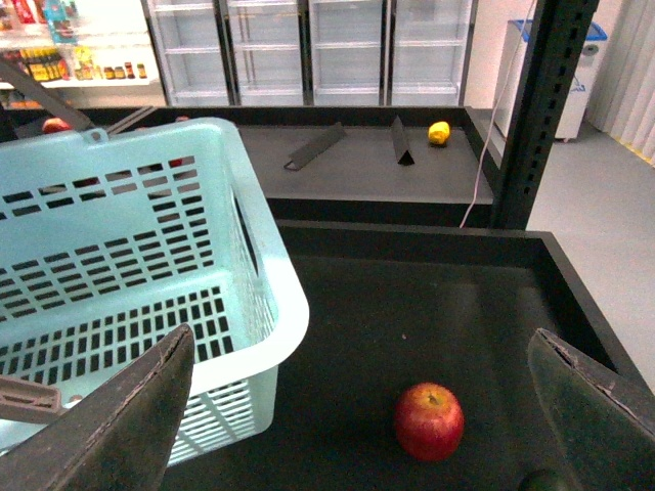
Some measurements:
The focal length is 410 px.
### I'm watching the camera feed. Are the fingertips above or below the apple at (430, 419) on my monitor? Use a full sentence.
In the picture, the fingertips are above the apple at (430, 419).

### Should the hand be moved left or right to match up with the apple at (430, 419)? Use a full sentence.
Relative to the gripper, the apple at (430, 419) is on the right.

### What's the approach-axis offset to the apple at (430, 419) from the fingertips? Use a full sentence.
Looking down the gripper's axis, the fingertips are behind the apple at (430, 419) by 222 mm.

